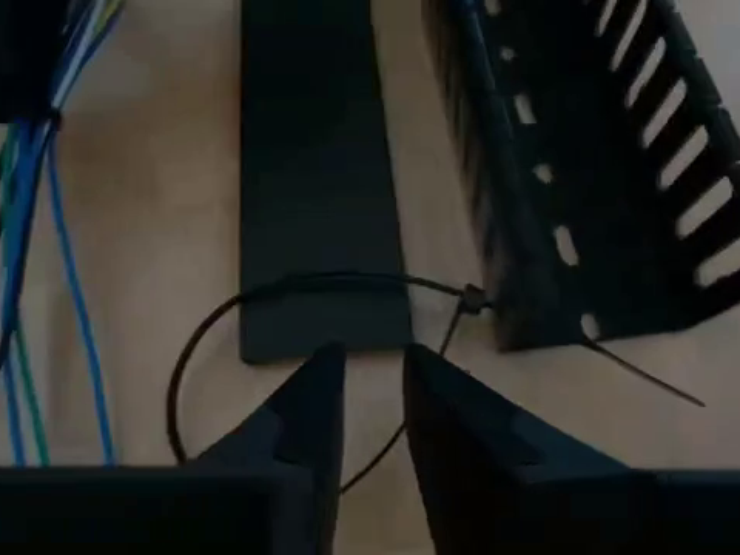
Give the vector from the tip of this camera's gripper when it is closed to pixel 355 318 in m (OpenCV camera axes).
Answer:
(-0.006, -0.007, 0.044)

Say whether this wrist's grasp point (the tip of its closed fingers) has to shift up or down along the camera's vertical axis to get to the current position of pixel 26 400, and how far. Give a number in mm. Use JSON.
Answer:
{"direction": "down", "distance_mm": 22}

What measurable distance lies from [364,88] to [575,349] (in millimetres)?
115

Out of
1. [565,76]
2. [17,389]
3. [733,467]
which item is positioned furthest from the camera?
[565,76]

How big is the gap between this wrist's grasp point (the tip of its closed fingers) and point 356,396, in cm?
4.5

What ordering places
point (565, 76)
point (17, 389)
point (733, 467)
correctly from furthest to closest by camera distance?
point (565, 76)
point (17, 389)
point (733, 467)

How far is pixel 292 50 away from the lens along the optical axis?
19.3cm

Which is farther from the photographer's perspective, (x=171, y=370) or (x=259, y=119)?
(x=259, y=119)

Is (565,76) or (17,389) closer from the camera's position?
(17,389)

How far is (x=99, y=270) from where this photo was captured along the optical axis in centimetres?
17.3

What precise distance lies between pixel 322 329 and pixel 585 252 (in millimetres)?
83

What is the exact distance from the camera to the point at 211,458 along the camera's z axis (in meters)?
0.059

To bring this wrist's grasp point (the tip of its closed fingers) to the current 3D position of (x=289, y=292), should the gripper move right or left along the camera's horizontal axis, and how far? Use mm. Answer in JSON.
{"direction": "left", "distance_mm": 27}

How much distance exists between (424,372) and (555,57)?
14.5cm

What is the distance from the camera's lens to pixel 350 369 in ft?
0.505

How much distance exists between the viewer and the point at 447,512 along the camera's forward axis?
76 mm

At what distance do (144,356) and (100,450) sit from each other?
0.104 feet

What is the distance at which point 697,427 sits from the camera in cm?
14.2

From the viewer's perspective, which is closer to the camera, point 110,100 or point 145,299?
point 145,299

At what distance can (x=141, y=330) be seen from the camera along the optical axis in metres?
0.164

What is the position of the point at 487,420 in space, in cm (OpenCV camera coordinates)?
(1.6, 2.0, 7.2)

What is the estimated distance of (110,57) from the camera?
0.207 meters

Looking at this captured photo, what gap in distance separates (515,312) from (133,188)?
5.66 inches

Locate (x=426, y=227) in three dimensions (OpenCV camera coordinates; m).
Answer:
(0.018, -0.017, 0.169)

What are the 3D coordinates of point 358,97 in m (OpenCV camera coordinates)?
(-0.005, -0.065, 0.183)

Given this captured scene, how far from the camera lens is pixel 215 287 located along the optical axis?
0.167 metres

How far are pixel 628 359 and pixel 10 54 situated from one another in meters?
0.202
